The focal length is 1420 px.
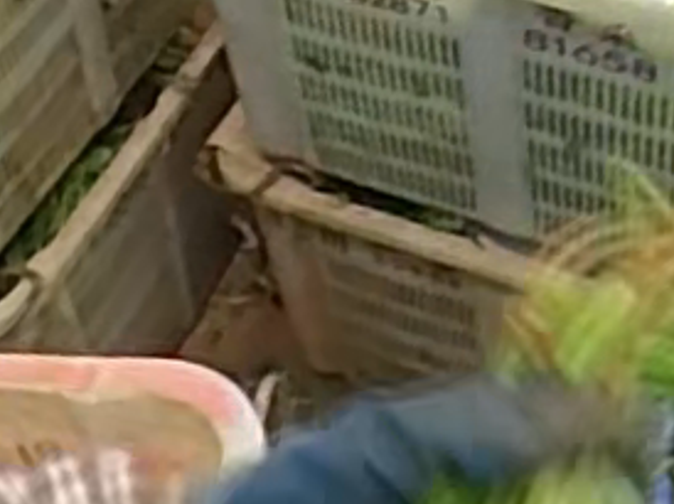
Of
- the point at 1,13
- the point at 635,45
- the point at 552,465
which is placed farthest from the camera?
the point at 1,13

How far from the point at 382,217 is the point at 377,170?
0.212 feet

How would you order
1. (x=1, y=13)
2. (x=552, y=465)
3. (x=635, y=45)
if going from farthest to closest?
(x=1, y=13) → (x=635, y=45) → (x=552, y=465)

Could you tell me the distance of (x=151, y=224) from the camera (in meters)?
1.715

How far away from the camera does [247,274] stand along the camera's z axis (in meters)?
1.870

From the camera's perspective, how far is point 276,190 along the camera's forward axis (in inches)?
59.07

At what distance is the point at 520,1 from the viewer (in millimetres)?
1100

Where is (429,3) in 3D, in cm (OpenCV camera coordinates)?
(7.6, -20.5, 116.1)

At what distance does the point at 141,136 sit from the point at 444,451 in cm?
127.5

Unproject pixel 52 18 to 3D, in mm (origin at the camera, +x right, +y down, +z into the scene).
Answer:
(-279, -232, 1428)

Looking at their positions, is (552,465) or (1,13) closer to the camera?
(552,465)

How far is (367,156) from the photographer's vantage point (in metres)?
1.389

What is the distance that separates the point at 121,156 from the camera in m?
1.527

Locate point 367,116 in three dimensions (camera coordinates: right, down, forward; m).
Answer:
(0.029, -0.128, 1.338)

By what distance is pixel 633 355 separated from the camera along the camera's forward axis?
355 millimetres

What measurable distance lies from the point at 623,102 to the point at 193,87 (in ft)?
2.097

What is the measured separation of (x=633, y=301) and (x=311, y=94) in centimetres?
101.9

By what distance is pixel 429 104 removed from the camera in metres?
1.286

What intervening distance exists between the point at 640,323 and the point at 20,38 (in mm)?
1107

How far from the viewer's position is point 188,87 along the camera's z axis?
164.0cm

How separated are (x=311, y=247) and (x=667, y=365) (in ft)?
3.963

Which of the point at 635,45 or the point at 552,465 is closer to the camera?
the point at 552,465
